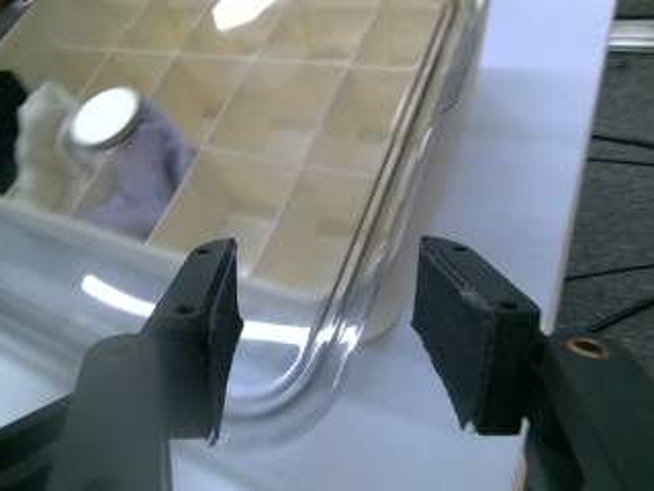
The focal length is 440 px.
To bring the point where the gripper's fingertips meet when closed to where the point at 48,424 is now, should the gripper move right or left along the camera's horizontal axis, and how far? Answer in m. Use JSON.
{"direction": "left", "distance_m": 0.038}

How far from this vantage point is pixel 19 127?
0.774ft

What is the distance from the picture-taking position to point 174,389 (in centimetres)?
7.3

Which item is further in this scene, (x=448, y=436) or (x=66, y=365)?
(x=66, y=365)

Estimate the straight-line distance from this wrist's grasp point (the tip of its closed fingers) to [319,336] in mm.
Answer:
37

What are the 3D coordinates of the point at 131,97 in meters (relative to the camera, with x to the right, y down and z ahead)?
(-0.093, -0.070, 0.202)

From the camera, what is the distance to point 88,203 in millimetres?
228

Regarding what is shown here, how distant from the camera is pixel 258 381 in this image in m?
0.209

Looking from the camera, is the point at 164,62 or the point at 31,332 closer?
the point at 31,332

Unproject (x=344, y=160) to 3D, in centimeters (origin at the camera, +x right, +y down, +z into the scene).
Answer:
(0.9, -4.6, 24.5)

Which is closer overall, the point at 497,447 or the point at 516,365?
the point at 516,365

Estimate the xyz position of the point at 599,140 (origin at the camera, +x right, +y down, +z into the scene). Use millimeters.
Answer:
(542, -211, 931)

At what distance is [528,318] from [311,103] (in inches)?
8.33

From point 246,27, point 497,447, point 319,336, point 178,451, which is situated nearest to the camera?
point 319,336

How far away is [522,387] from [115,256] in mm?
247

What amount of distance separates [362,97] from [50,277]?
0.726ft

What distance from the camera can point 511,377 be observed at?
0.075 m

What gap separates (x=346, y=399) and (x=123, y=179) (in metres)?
0.160

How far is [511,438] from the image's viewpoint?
0.177 m

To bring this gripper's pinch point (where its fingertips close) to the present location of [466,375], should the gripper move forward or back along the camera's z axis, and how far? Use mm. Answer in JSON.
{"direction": "back", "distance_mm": 32}

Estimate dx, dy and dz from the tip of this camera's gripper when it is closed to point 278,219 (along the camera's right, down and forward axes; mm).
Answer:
(-21, -20, 84)

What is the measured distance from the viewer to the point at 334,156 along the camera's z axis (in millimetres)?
233

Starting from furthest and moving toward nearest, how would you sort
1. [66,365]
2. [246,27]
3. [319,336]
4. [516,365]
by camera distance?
[246,27] → [66,365] → [319,336] → [516,365]

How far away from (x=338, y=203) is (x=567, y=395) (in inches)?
6.41

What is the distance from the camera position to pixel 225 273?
3.50 inches

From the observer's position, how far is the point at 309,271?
230 millimetres
